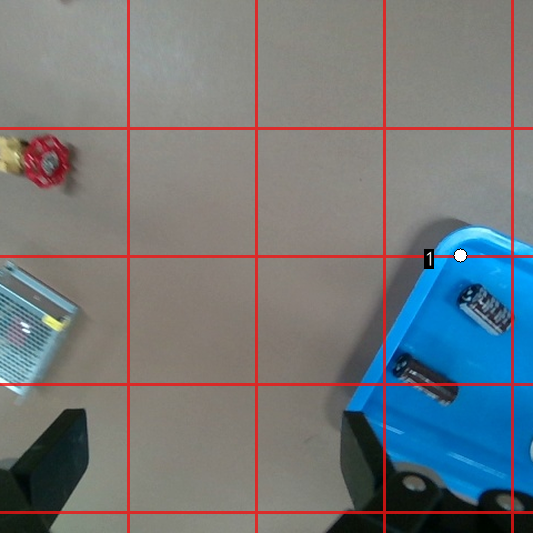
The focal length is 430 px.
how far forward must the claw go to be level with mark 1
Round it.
Approximately 27 cm
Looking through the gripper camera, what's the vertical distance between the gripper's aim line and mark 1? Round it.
Up by 5 cm
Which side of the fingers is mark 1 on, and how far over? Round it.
Right by 23 cm
